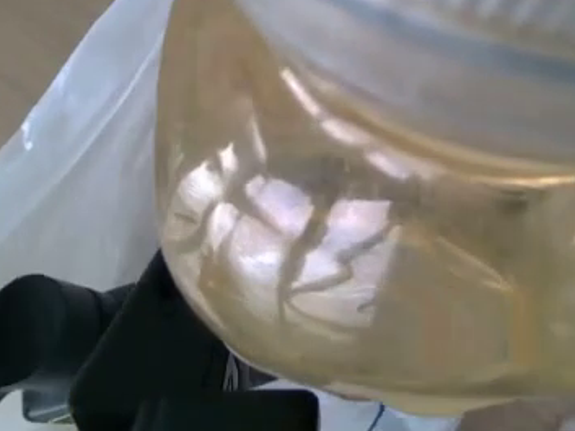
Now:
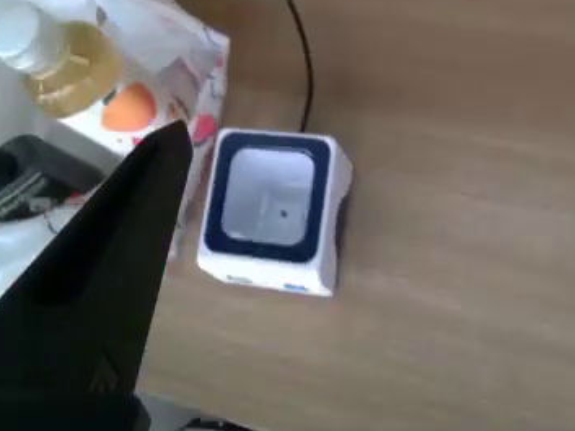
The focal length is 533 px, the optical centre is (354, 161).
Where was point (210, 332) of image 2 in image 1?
out of view
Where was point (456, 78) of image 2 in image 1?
out of view
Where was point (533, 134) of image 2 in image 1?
out of view
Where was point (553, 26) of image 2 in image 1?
out of view
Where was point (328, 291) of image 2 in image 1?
out of view
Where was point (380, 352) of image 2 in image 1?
out of view
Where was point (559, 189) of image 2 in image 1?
out of view
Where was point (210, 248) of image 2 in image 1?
out of view
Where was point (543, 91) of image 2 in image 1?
out of view
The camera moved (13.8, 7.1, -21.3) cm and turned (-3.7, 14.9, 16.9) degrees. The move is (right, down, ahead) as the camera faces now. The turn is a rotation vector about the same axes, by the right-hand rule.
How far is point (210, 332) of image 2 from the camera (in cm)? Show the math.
Match in image 1: out of view, so can't triangulate
Depth by eye ≈ 41.0 cm
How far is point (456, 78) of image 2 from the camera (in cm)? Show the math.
Match in image 1: out of view, so can't triangulate
Depth by eye ≈ 45.8 cm
